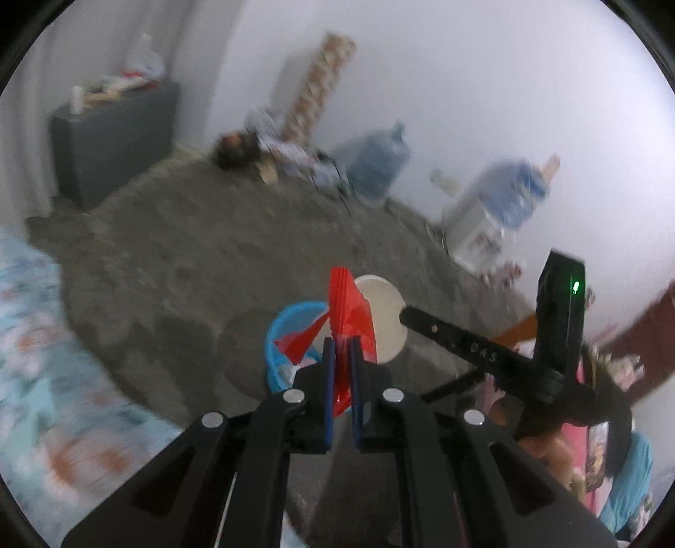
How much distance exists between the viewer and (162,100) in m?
0.691

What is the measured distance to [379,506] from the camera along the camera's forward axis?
0.546 meters

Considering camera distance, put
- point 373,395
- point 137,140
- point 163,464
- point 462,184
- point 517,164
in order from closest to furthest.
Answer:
1. point 163,464
2. point 373,395
3. point 137,140
4. point 517,164
5. point 462,184

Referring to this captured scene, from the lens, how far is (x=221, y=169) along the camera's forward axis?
1096 mm

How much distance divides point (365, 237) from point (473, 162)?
0.806 metres

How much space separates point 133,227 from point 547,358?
1083 mm

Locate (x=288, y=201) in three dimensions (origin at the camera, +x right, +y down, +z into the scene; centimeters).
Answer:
(-22.0, -38.8, 114.6)

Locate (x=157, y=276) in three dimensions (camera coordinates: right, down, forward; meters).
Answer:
(-0.558, -0.028, 0.672)

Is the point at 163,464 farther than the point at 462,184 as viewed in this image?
No

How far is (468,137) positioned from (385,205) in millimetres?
667

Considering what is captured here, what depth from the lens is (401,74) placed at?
1.007m

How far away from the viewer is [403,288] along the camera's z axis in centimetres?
112.2

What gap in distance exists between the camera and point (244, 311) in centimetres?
74.8

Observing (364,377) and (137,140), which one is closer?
(364,377)

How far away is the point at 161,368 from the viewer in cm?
53.9

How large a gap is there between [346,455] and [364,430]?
0.705 meters

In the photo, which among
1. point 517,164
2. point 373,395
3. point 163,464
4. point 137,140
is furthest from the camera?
point 517,164

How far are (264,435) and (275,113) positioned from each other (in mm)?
1678

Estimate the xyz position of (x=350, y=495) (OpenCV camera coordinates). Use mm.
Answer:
(39, 584, 545)

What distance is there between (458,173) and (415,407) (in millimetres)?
1581

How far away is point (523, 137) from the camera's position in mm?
996

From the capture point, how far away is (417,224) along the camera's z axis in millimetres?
1546
